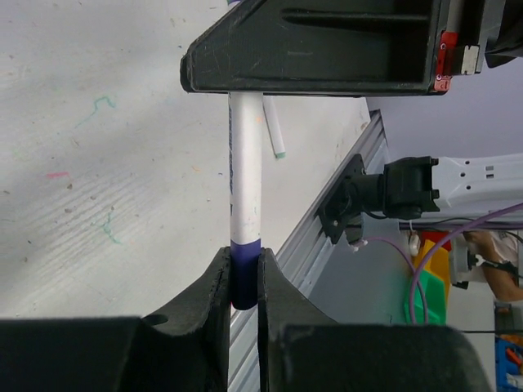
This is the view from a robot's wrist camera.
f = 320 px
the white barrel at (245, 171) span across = 1.1 centimetres.
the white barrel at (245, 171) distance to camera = 11.6 centimetres.
